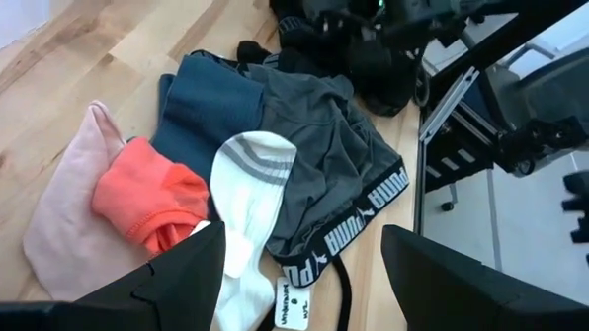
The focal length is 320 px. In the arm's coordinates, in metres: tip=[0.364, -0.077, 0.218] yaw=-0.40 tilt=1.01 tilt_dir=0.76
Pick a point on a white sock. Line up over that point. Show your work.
White sock: at (248, 198)
Spot straight below the gripper: (149, 317)
Gap right in the image ≈ 0.064 m
Gap up in the image ≈ 0.112 m
Image right, in the arm's axes = (cos(yaw), sin(yaw)) = (cos(-0.40), sin(-0.40)) = (0.921, -0.389)
Image up, in the arm's axes = (-sin(yaw), cos(yaw)) = (0.389, 0.921)
Move = gap right · image right + gap up · image up = 0.064 · (0.921, -0.389) + 0.112 · (0.389, 0.921) = (0.103, 0.078) m
New position = tip + move = (0.364, -0.077) + (0.103, 0.078) = (0.467, 0.001) m
Length of the move = √(0.103² + 0.078²) = 0.129 m
Lined up before moving (within 0.02 m)? 0.129 ≥ 0.02, so no
